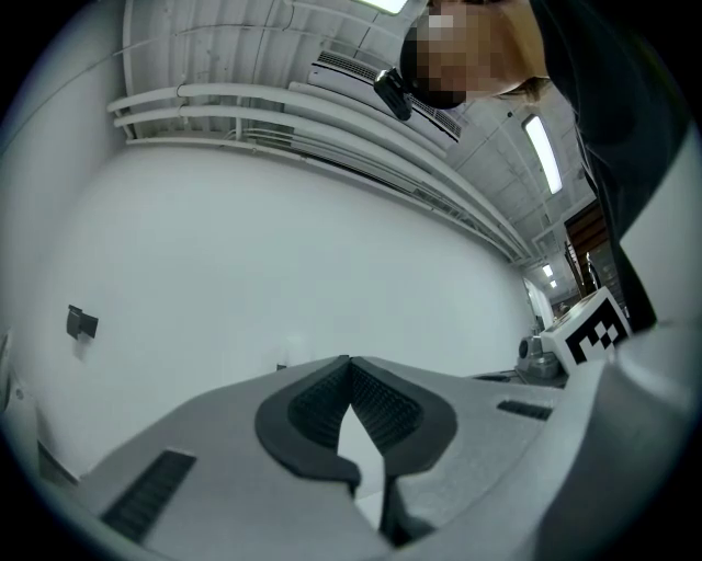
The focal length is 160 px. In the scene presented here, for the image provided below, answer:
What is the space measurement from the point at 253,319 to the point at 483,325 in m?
1.86

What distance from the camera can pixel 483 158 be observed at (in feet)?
3.62

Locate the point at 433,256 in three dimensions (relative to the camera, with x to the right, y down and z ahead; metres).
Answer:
(0.728, -0.216, 1.355)

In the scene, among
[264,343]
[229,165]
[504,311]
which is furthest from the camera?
[504,311]

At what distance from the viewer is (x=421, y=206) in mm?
1541

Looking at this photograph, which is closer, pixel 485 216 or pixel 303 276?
pixel 303 276

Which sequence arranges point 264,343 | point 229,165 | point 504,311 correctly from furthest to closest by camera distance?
point 504,311, point 229,165, point 264,343

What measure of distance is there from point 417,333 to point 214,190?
1575 mm

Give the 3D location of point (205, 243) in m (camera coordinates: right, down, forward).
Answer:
(-0.743, -0.194, 0.680)

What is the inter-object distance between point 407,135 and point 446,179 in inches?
23.28

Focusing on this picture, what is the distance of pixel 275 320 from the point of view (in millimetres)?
699

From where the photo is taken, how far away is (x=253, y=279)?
723 mm

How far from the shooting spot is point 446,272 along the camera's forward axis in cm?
135.9

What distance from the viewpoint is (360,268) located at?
98.2cm

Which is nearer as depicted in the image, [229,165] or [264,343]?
[264,343]

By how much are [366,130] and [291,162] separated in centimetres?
64.6

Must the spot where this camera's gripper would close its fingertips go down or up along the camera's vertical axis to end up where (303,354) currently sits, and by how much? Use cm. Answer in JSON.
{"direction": "down", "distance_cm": 27.5}

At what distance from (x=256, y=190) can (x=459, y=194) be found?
6.125 feet

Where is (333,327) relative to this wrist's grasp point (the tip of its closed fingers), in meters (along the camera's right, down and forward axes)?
(-0.090, 0.171, 0.685)

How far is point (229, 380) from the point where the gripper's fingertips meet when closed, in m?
0.76

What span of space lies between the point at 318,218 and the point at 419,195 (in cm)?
117.2

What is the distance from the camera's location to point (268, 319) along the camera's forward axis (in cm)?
68.8

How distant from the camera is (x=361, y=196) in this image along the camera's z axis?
4.127 feet

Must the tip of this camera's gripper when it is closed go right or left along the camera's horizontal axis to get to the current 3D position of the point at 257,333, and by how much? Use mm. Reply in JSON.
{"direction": "left", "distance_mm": 415}

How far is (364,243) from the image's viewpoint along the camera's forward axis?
3.520 feet

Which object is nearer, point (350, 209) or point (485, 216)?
point (350, 209)

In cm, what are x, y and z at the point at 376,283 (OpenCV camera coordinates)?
(15.8, 1.1, 99.7)
